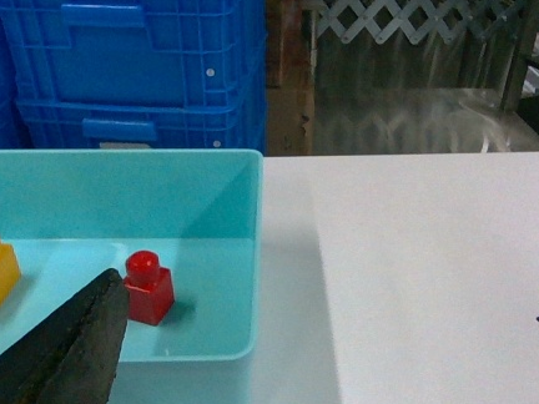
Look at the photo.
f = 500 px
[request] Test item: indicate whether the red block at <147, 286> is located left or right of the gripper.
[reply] left
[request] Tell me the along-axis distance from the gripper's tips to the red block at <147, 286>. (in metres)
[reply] 0.213 meters
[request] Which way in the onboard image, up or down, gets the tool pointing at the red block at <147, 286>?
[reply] down
